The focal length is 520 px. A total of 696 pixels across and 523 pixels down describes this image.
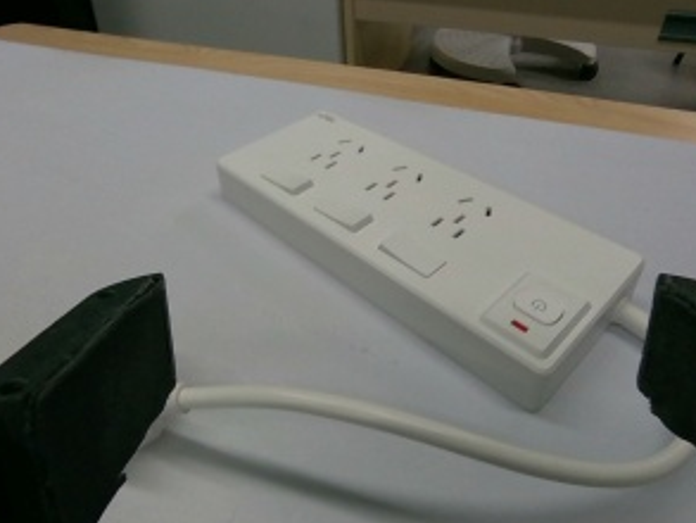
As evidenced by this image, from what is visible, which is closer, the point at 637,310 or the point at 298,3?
the point at 637,310

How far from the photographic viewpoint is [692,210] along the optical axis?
28.1 cm

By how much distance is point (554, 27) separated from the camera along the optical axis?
129.1cm

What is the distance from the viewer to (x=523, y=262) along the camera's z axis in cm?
22.2

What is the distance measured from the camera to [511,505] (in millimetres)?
171

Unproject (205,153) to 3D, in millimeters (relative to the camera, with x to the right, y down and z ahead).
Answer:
(-97, -74, 352)

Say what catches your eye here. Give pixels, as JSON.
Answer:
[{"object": "white cord", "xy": [390, 424]}]

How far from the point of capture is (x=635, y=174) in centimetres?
30.9

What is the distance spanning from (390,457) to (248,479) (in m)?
0.05

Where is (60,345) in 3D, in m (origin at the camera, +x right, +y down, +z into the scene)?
(-0.038, 0.011, 0.069)

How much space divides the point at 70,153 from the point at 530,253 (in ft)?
1.03

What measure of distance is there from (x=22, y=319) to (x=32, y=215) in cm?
9.1

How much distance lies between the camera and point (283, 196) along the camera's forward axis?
268 mm

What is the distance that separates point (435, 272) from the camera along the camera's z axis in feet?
0.72

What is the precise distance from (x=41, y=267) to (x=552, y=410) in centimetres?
25.6

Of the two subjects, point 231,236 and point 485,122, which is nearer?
point 231,236

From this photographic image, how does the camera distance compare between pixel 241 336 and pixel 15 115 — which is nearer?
pixel 241 336

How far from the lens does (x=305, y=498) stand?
6.93 inches
